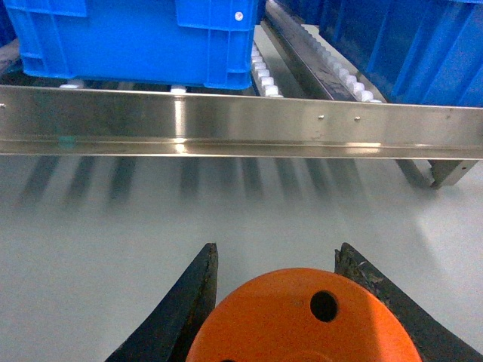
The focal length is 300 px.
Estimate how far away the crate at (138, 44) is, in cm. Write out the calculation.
Real span ≈ 30.4 cm
Opposite edges: (20, 44), (251, 44)
Apparent span = 251 - 20 = 231 px
Distance = focal length * real span / apparent span = 300 * 30.4 / 231 = 39.5 cm
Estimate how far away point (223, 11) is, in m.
0.39
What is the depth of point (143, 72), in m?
0.44
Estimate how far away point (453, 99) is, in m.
0.51
